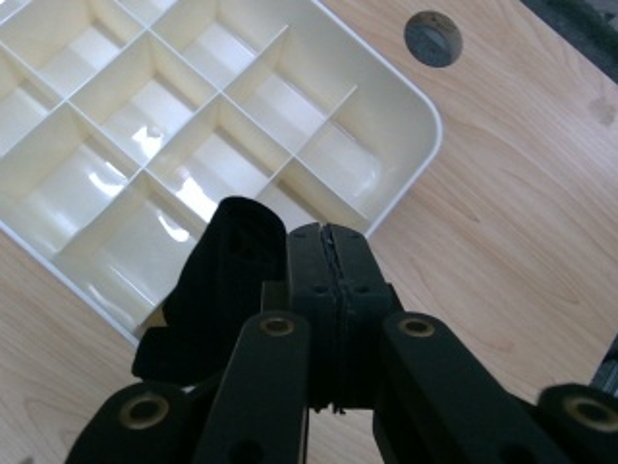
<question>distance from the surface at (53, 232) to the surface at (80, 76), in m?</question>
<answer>0.108 meters</answer>
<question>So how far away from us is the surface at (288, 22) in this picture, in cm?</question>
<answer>25.8 centimeters</answer>
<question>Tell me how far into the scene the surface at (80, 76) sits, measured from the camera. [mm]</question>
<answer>274 millimeters</answer>
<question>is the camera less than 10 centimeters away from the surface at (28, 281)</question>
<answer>no</answer>
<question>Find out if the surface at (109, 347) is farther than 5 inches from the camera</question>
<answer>yes</answer>
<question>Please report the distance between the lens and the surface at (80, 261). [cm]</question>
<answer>24.0 centimeters</answer>
